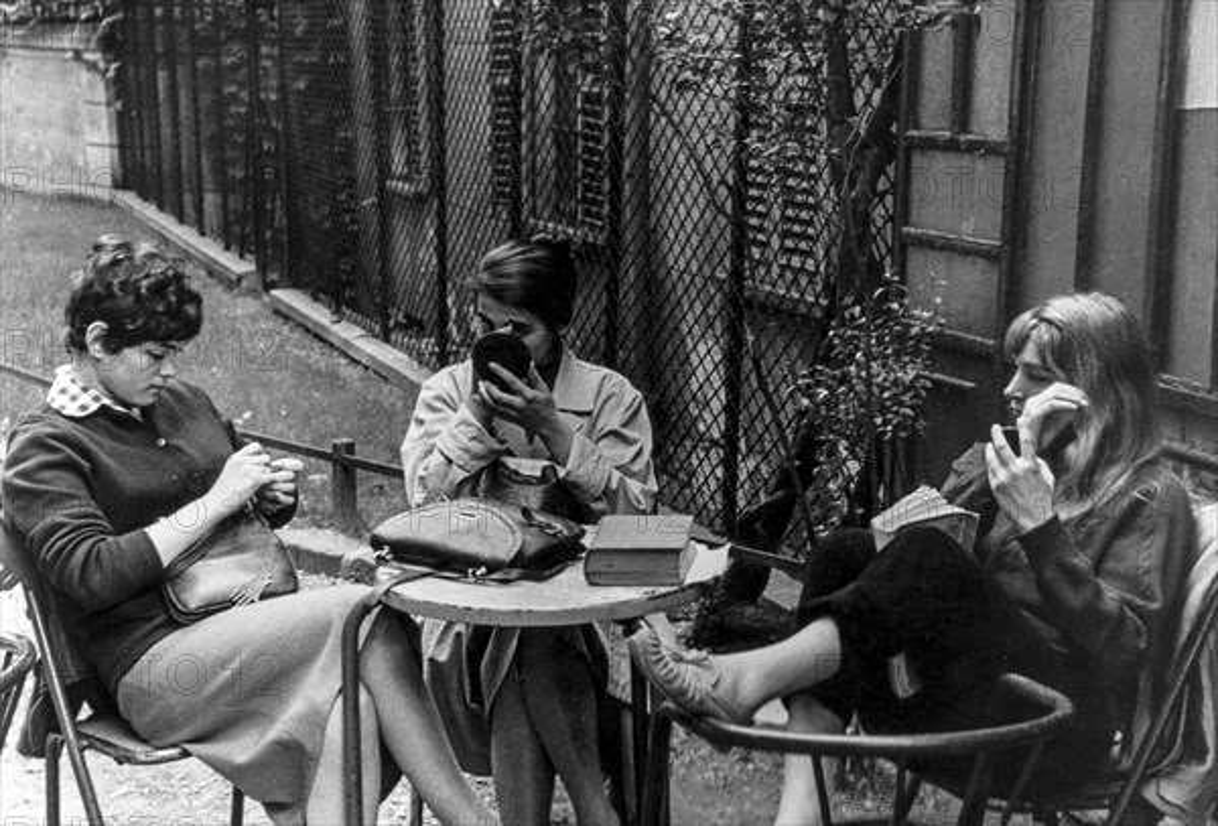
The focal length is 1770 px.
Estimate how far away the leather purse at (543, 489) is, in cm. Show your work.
Opposite edges: (482, 482), (592, 511)
True size: about 28.2 cm
Size in the image = sqrt((592 - 482)^2 + (511 - 482)^2) = 114 px
Distance = focal length * true size / size in the image = 1770 * 28.2 / 114 = 437.8 cm
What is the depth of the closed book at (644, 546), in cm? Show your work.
Opposite edges: (585, 549), (689, 549)
True size: about 21.8 cm
Size in the image = 689 - 585 = 104 px
Distance = focal length * true size / size in the image = 1770 * 21.8 / 104 = 371.0 cm
